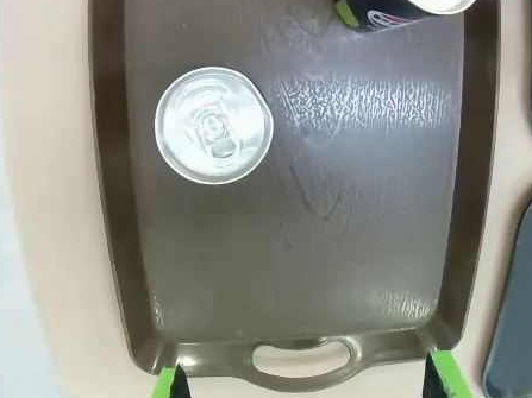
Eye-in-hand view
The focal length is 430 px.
Which way the grey patterned can at (214, 125) moves to reach the brown tray at (301, 246), left or right in the image: right.
the depth move for the grey patterned can at (214, 125) to reach the brown tray at (301, 246), relative to the camera, is farther
For the brown tray at (301, 246) versus the grey patterned can at (214, 125) in the camera frame, the vertical direction is down.
